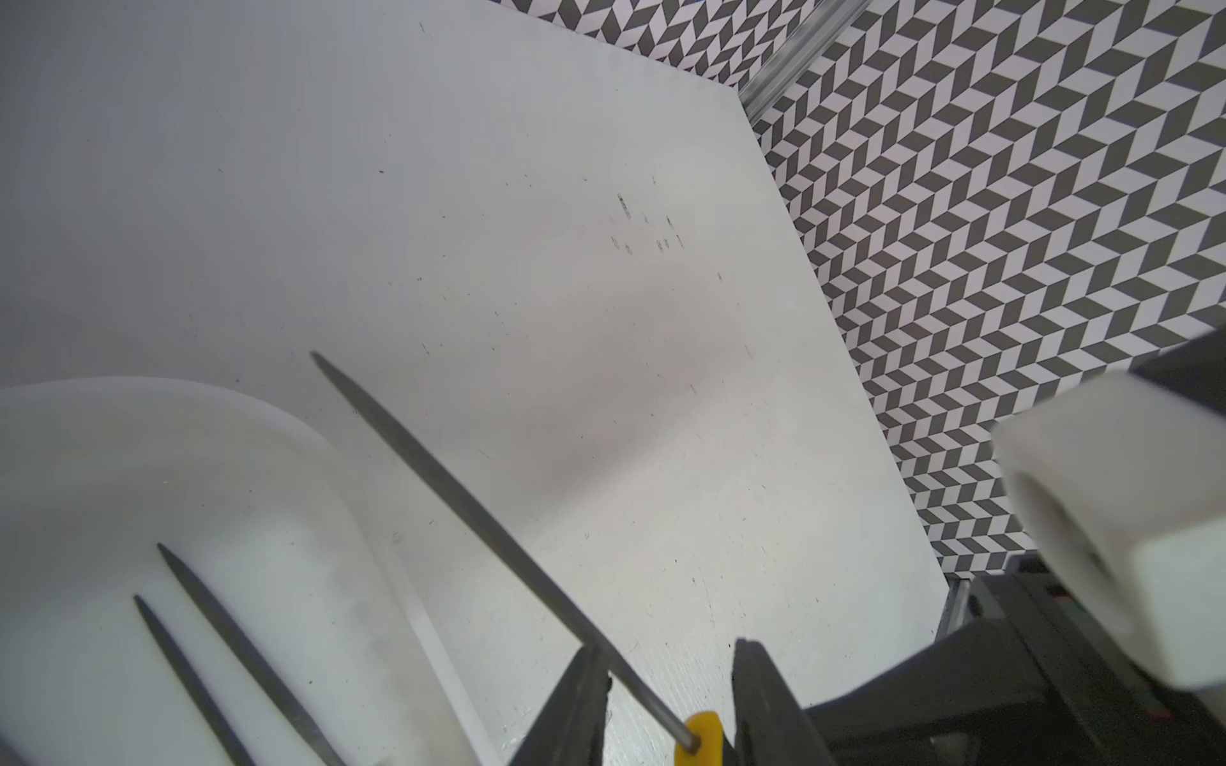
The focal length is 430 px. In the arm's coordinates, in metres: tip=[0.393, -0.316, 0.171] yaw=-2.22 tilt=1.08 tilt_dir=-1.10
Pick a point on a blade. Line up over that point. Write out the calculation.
Blade: pixel (211, 608)
Where the gripper would land: (439, 630)
Error right in the image ≈ -0.082 m
Error up in the image ≈ 0.008 m
Image right, in the arm's axes = (cos(yaw), sin(yaw)) = (cos(-2.22), sin(-2.22)) = (-0.605, -0.797)
Image up, in the arm's axes = (-sin(yaw), cos(yaw)) = (0.797, -0.605)
Move = error right × image right + error up × image up = -0.082 × (-0.605, -0.797) + 0.008 × (0.797, -0.605) = (0.056, 0.061) m
Target = tip + move = (0.393, -0.316) + (0.056, 0.061) = (0.449, -0.255) m
Length of the move = √(0.056² + 0.061²) = 0.083 m
Already lined up (within 0.02 m)? 0.083 ≥ 0.02, so no
